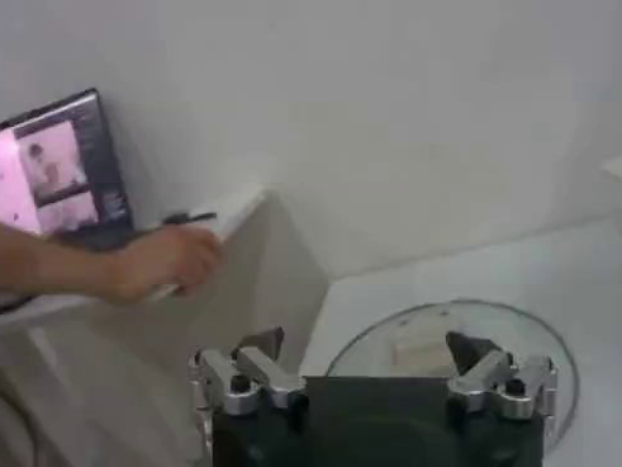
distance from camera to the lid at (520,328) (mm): 476
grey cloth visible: No.
